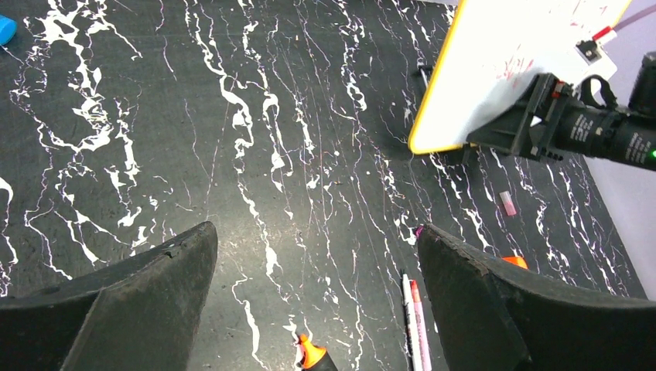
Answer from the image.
[request] Could you check which is nearer to the camera, the spot at pixel [109, 308] or the spot at pixel [79, 155]? Format: JSON
[reply] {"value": "spot at pixel [109, 308]"}
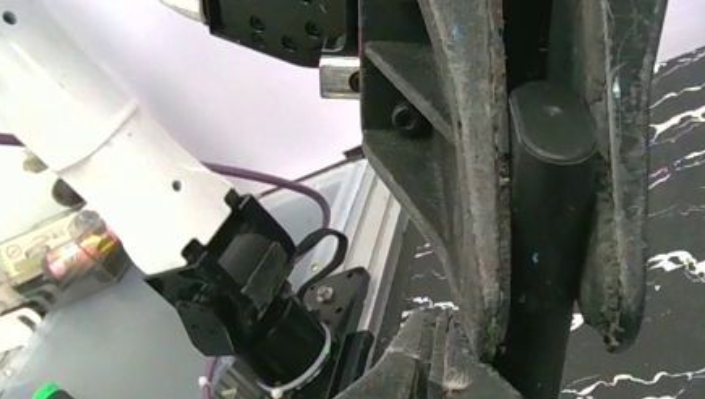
[request] Could you check which is nearer to the camera, the spot at pixel [349, 185] or the spot at pixel [216, 333]? Format: JSON
[reply] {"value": "spot at pixel [216, 333]"}
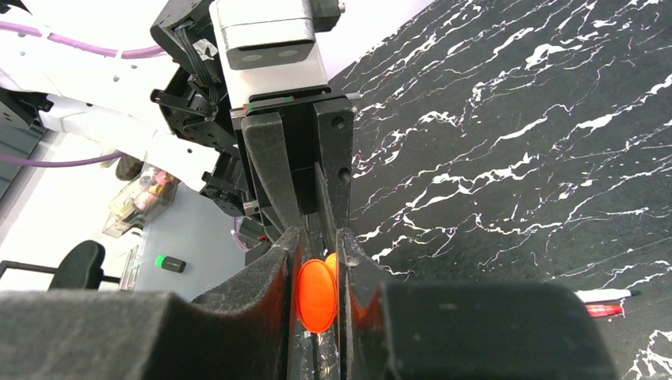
[request] Could you check which is nearer to the camera, the spot at pixel [244, 28] or the spot at pixel [400, 162]? Format: JSON
[reply] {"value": "spot at pixel [244, 28]"}
